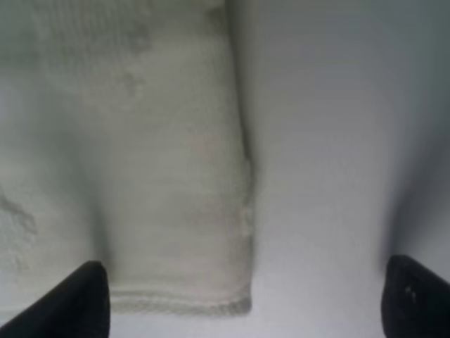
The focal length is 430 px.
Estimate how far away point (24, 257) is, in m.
0.14
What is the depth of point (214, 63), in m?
0.10
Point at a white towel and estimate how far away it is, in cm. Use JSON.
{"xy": [135, 72], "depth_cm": 10.7}
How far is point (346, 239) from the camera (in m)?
0.12
